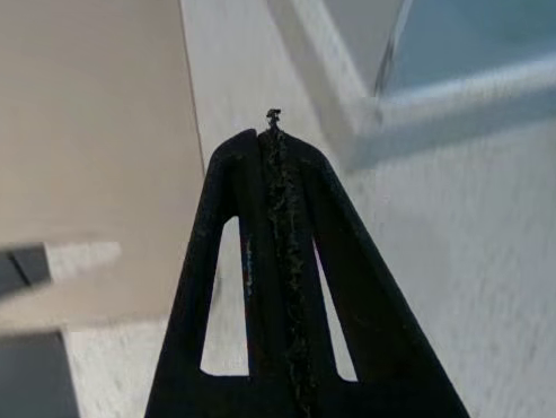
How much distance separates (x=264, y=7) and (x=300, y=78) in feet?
0.191

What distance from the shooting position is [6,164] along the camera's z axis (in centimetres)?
40.1

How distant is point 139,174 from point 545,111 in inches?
9.24

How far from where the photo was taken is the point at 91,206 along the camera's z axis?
1.294 feet

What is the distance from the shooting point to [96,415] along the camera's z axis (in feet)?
1.151

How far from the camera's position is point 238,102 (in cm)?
43.2

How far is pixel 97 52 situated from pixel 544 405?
31.4cm

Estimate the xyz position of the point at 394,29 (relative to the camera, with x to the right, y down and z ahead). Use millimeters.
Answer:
(51, -81, 332)

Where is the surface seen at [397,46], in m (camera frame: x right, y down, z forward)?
(0.054, -0.075, 0.343)

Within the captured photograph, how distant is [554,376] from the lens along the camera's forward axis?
37.8cm

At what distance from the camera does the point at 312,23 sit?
40.0 centimetres

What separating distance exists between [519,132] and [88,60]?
26.0cm

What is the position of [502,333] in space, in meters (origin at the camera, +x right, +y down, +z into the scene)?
(0.111, 0.063, 0.386)

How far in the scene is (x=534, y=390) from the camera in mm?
375

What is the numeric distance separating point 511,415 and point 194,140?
217mm

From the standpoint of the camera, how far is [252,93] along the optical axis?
1.427 feet

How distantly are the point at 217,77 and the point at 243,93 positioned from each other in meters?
0.019

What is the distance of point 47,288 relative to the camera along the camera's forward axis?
14.67 inches
